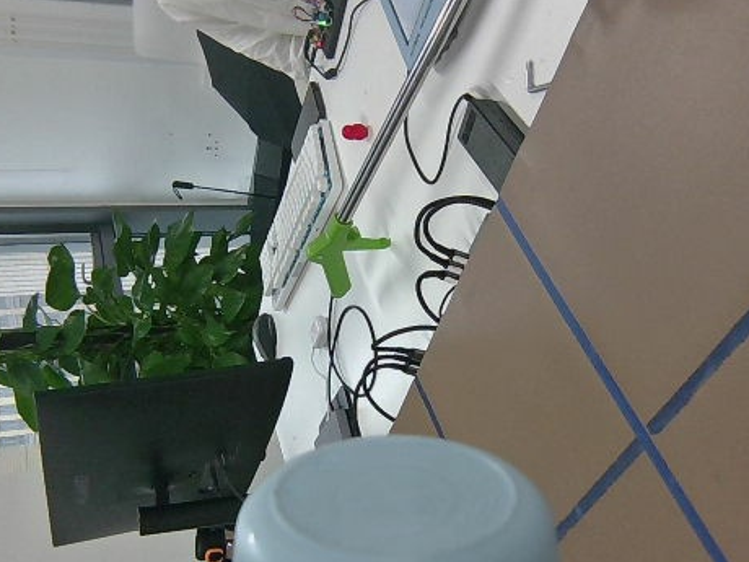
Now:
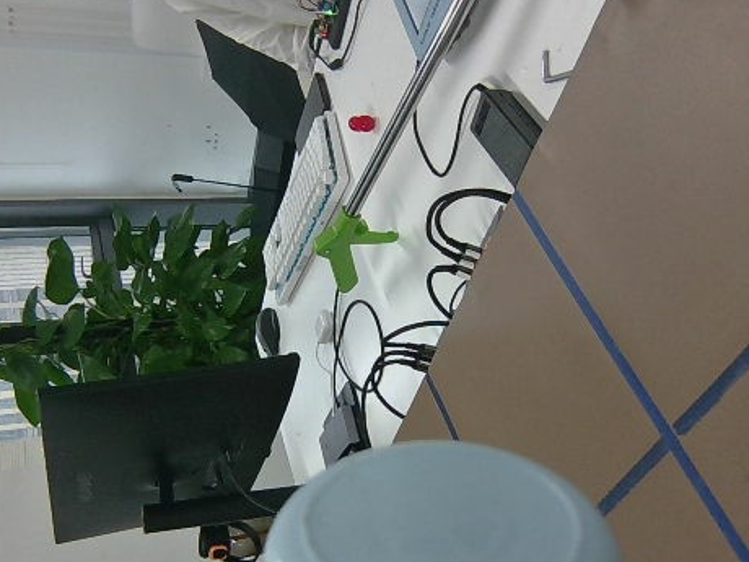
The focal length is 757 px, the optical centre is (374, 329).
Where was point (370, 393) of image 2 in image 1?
[362, 397]
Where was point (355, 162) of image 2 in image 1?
[348, 169]
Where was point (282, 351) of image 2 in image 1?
[278, 355]
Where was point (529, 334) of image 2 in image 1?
[512, 338]
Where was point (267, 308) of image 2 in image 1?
[264, 314]
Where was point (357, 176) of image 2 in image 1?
[349, 183]
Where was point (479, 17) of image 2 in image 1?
[466, 29]
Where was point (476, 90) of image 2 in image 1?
[463, 100]
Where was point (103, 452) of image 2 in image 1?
[99, 455]
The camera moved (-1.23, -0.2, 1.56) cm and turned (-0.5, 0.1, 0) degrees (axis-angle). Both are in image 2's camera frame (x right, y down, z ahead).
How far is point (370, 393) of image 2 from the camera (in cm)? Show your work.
Match in image 1: (362, 397)
Lens distortion: small
With the camera's turn undone = (362, 397) rotated by (0.5, -0.1, 0) degrees = (361, 390)
Parallax in x = 361 - 370 = -9 px, too small to triangulate
Depth ≈ 111.0 cm
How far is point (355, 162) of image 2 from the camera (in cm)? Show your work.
Match in image 1: (348, 169)
Lens distortion: small
With the camera's turn undone = (348, 169) rotated by (0.5, -0.1, 0) degrees = (347, 162)
Parallax in x = 347 - 355 = -8 px, too small to triangulate
Depth ≈ 110.7 cm
